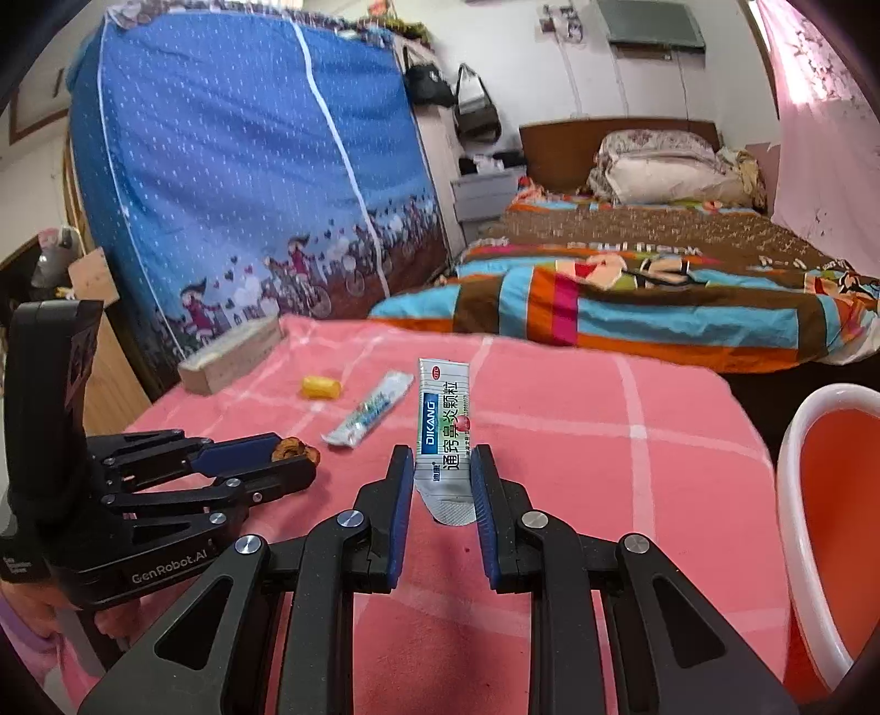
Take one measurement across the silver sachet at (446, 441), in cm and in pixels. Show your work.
Real span ≈ 2.1 cm
Endpoints: (416, 443), (471, 441)
Apparent span = √((471 − 416)² + (443 − 441)²) = 55 px
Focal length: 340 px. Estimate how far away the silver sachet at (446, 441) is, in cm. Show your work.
Depth = focal length × real span ÷ apparent span = 340 × 2.1 ÷ 55 = 13.0 cm
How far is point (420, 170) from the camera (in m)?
1.496
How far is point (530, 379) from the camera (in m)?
0.210
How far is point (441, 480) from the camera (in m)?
0.121
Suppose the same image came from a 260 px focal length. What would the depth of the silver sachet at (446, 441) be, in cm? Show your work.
Depth = focal length × real span ÷ apparent span = 260 × 2.1 ÷ 55 = 9.9 cm
